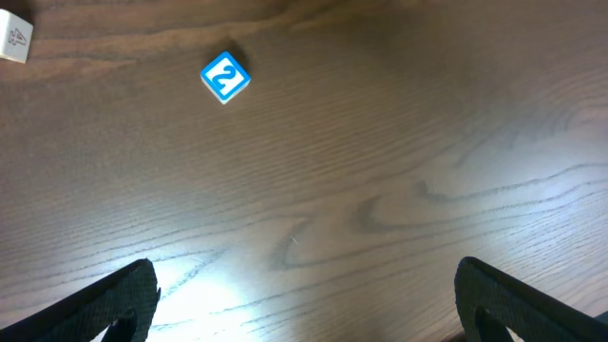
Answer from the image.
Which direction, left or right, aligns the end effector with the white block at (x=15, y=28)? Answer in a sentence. To reach the white block at (x=15, y=28), the hand has to go left.
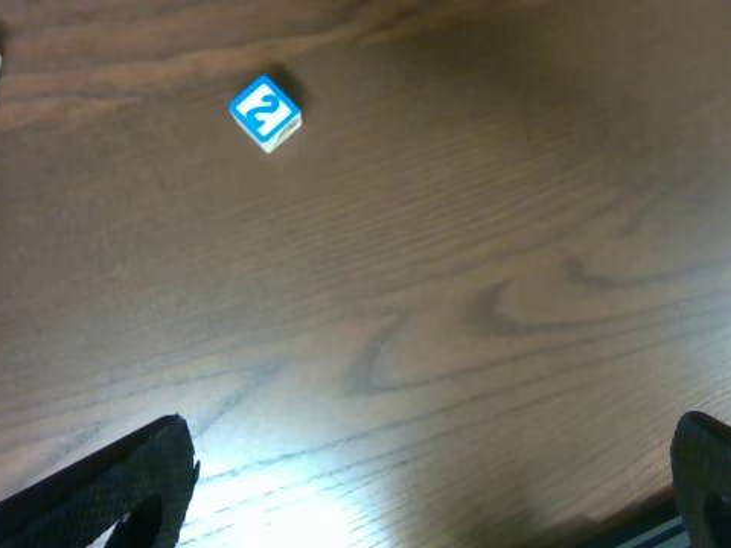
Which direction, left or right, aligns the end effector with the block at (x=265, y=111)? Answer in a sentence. To reach the block at (x=265, y=111), the hand has to go left.
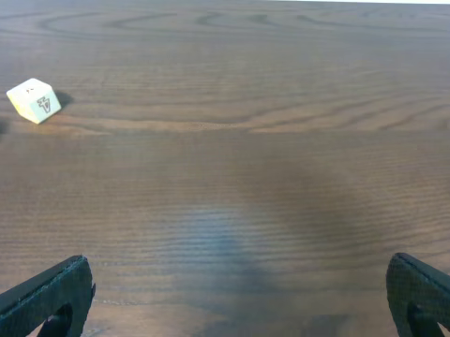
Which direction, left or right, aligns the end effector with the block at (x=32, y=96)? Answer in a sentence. To reach the block at (x=32, y=96), the hand has to go left.
